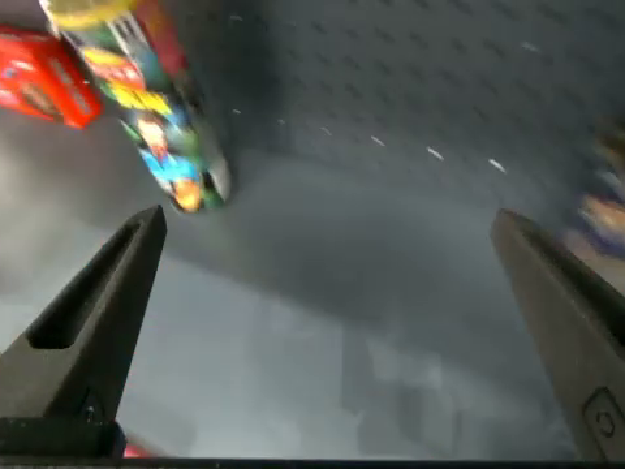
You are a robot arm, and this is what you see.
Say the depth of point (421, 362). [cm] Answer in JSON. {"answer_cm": 31.4}
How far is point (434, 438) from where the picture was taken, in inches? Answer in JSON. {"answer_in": 11.2}
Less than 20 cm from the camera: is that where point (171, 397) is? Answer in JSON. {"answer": false}
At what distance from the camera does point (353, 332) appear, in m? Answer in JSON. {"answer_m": 0.335}
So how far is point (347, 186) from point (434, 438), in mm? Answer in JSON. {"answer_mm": 234}
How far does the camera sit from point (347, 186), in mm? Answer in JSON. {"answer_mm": 423}
